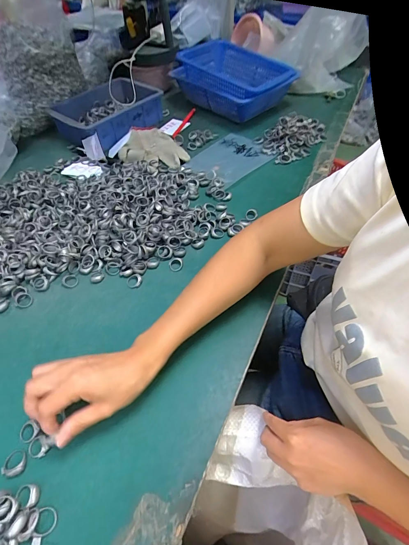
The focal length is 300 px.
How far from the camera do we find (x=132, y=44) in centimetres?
84.3

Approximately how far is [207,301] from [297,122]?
569mm

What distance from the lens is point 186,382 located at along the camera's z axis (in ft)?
1.174

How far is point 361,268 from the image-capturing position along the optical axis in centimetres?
27.8

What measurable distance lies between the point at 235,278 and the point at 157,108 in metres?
0.644

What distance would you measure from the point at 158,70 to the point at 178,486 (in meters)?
0.981

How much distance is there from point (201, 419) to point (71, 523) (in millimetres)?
153

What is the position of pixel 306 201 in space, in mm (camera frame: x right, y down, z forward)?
(114, -80, 335)

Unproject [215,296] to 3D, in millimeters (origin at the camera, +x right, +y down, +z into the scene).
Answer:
(13, 29, 364)

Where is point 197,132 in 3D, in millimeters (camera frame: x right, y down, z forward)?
(-17, -347, 742)

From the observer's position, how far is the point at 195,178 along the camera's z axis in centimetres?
62.3

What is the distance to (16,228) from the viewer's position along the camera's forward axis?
52.2 centimetres

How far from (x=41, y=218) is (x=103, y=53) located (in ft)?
2.575

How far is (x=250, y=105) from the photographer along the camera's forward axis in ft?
2.424

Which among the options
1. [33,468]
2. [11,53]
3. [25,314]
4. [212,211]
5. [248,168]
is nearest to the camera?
[33,468]

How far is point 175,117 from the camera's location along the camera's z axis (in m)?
0.817

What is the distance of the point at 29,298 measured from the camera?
1.497 feet

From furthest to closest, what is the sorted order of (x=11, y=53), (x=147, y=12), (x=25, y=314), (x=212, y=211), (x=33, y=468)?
(x=147, y=12), (x=11, y=53), (x=212, y=211), (x=25, y=314), (x=33, y=468)

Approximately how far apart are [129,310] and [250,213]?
0.272 meters

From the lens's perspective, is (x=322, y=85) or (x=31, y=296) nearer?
(x=31, y=296)

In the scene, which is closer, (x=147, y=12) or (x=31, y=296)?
(x=31, y=296)

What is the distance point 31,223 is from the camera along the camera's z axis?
541mm

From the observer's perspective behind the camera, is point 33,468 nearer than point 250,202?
Yes
